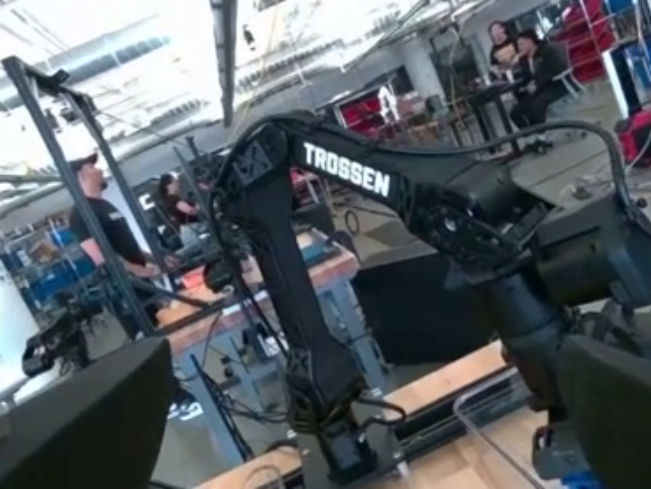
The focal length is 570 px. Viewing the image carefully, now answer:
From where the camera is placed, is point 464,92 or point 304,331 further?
point 464,92

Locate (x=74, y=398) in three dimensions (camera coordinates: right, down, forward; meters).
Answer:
(-0.034, 0.021, 0.076)

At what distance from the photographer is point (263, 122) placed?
540 millimetres

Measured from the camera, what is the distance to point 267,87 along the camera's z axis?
16.684 ft

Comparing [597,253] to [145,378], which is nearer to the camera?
[145,378]

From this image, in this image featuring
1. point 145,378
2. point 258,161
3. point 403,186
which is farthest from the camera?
point 258,161

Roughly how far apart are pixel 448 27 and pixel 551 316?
16.914 feet

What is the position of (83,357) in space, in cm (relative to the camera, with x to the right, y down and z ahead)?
(-84.4, 39.5, 196.8)

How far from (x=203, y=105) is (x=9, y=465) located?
5.273 meters

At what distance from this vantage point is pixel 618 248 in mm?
371

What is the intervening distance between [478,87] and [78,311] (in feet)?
13.730

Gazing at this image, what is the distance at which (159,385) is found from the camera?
0.319 feet

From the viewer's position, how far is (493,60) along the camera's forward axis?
5086mm

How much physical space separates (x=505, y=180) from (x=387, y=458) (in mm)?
383

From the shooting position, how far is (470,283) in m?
0.444

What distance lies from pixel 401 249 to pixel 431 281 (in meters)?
0.275

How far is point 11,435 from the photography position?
0.212 feet

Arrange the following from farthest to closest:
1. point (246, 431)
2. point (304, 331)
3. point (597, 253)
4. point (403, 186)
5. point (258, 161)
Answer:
point (246, 431) > point (304, 331) > point (258, 161) > point (403, 186) > point (597, 253)

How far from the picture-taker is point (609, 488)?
0.091m

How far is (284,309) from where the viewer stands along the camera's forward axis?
2.074 feet

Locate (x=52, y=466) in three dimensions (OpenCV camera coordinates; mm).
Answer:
(-32, 26, 65)

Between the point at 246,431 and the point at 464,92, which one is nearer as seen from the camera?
the point at 246,431
